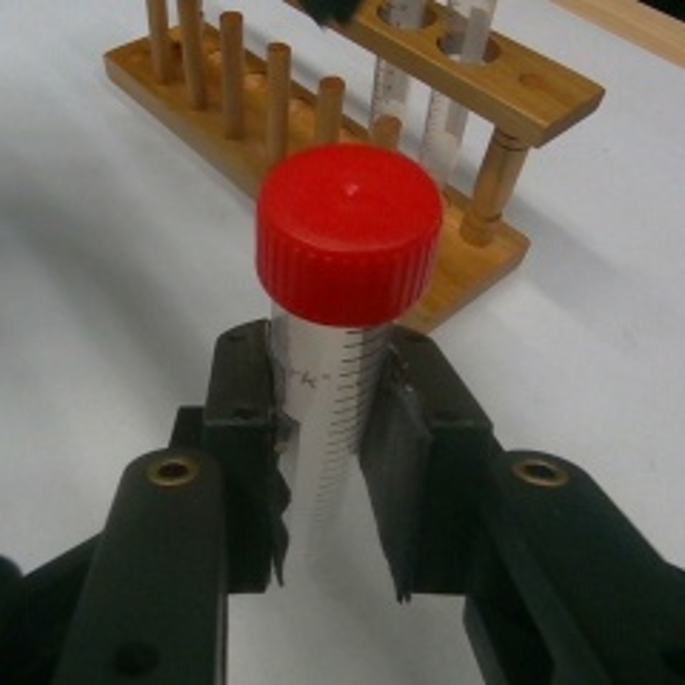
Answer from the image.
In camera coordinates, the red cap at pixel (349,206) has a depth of 0.06 meters.
